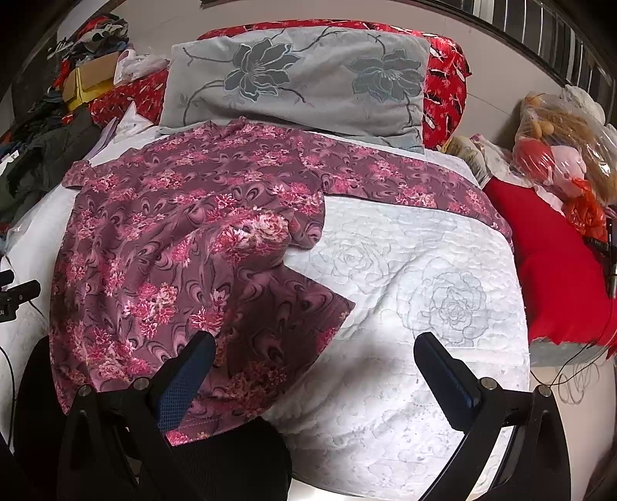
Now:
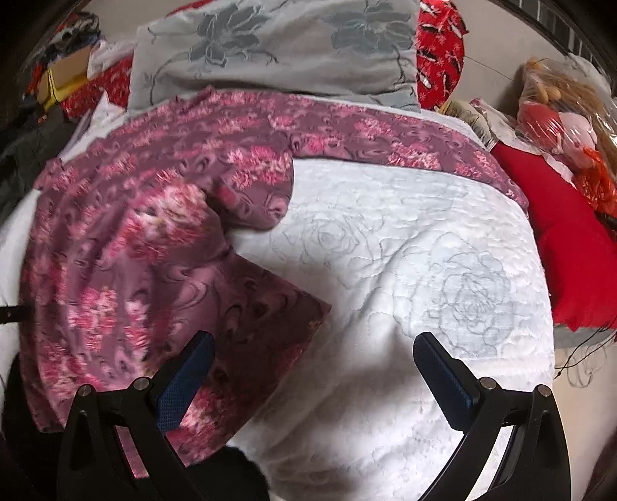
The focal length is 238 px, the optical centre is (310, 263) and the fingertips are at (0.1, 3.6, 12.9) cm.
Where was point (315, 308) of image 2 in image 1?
[345, 304]
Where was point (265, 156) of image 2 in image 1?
[302, 191]
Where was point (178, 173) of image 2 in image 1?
[233, 198]
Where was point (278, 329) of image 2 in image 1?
[318, 319]
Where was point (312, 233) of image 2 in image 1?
[340, 255]
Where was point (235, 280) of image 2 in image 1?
[286, 284]
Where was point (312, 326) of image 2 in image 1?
[343, 316]
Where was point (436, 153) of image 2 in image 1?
[434, 194]
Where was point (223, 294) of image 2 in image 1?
[277, 293]
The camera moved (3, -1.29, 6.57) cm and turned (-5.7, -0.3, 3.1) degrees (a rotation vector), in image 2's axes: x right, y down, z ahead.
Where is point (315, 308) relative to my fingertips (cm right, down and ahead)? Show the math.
In image 1: (345, 304)
Lens distortion: small
With the camera's turn undone = (345, 304) rotated by (5.7, 0.3, -3.1) degrees = (347, 278)
Shift in x = 347 - 315 = 32 px
Pixels from centre = 347 - 310 = 37 px
Depth = (focal length * move right - pixels from centre * move ahead) / shift = (238 * 3 - 37 * 6.57) / 32 = (714 - 243.09) / 32 = 470.91 / 32 = 14.7 cm
Right of the camera = (x - centre x) * depth / focal length = (315 - 310) * 14.7 / 238 = 0.3 cm
Down from the camera = (y - centre y) * depth / focal length = (308 - 263) * 14.7 / 238 = 2.8 cm
Offset = (right, down, depth) - fingertips = (0.3, 2.8, 14.7) - (0.1, 3.6, 12.9) = (0.2, -0.8, 1.8) cm
Between the fingers? no
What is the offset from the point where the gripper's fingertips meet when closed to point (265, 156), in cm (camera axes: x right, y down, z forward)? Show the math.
In image 1: (302, 191)
Lens distortion: too large to triangulate
Depth by eye ≈ 21.2 cm
Right of the camera ≈ -4.3 cm
Down from the camera ≈ -10.4 cm
Offset = (right, down, depth) - fingertips = (-4.3, -10.4, 21.2) - (0.1, 3.6, 12.9) = (-4.4, -14.0, 8.3) cm
Between the fingers? no
